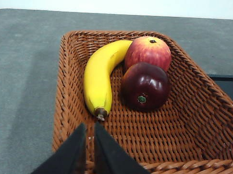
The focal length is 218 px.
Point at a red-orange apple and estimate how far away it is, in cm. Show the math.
Position in the image: (148, 51)
Endpoints: (126, 52), (171, 54)
Size in pixels = √((171 - 126)² + (54 - 52)²) = 45 px
Real size ≈ 6.7 cm
Distance = focal length · real size / size in pixels = 218 · 6.7 / 45 = 32.5 cm
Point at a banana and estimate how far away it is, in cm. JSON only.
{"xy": [98, 77], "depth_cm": 29.3}
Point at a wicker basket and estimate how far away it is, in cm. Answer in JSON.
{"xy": [72, 105], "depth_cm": 24.3}
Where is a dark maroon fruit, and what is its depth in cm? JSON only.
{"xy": [145, 85], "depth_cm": 27.2}
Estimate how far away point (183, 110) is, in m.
0.291
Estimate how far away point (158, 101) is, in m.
0.275
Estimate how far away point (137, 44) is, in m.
0.333
